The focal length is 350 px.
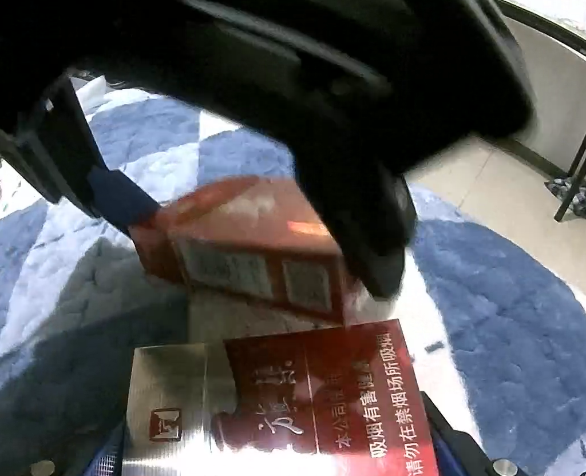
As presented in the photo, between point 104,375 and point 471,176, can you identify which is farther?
point 471,176

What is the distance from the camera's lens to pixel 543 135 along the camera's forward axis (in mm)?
1286

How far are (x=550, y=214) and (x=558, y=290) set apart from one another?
124.8 centimetres

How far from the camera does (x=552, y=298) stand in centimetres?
15.0

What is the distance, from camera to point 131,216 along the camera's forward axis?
0.124 meters

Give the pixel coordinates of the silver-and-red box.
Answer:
(280, 424)

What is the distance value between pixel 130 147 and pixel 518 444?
0.271m

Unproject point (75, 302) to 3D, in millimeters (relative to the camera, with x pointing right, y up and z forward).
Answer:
(-106, -28, 146)

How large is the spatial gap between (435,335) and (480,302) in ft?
0.098

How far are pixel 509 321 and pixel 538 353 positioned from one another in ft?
0.074

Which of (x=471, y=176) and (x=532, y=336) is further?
(x=471, y=176)

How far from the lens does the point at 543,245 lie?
37.07 inches

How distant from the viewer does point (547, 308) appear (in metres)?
0.147

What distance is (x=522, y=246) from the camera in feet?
3.013

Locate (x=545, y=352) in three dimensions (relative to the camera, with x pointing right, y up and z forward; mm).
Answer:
(121, -48, 129)

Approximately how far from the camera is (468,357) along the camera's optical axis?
131 mm

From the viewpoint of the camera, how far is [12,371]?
0.117 meters
